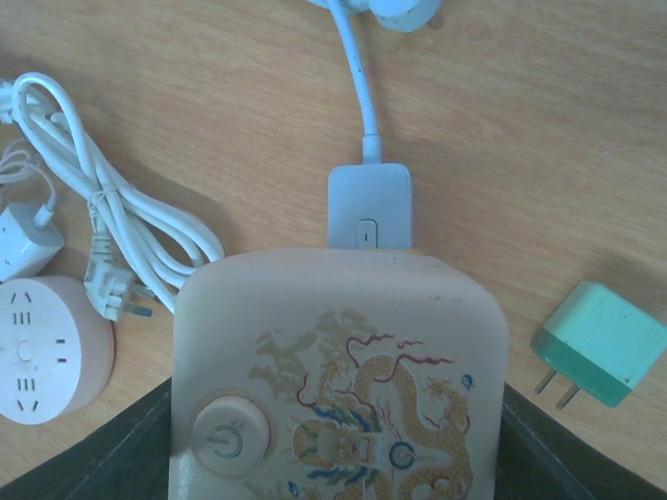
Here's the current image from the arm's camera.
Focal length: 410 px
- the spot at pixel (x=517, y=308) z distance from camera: 219 millimetres
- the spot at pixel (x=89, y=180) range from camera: 259 millimetres
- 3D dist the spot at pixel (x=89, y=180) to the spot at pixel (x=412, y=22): 215 millimetres
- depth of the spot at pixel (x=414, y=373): 65 millimetres
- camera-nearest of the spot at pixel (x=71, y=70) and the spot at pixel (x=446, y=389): The spot at pixel (x=446, y=389)
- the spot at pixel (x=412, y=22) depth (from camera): 207 millimetres
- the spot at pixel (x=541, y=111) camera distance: 216 millimetres
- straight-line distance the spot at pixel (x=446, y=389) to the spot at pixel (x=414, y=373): 6 millimetres
